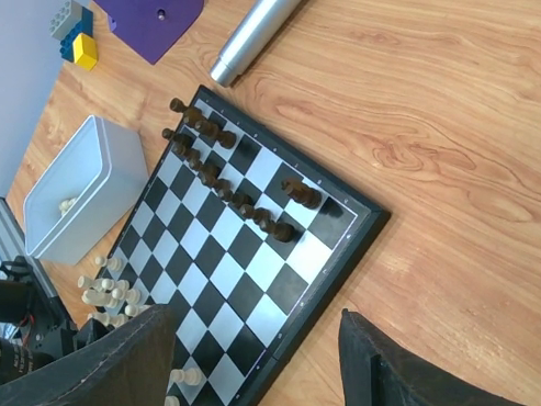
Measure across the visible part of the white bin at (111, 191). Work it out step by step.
Real span: about 20.6 cm
Opposite edges: (35, 257), (133, 130)
Span in pixels = sqrt((133 - 35)^2 + (257 - 130)^2) = 160 px
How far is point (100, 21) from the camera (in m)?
0.75
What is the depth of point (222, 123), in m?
0.47
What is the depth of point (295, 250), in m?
0.38
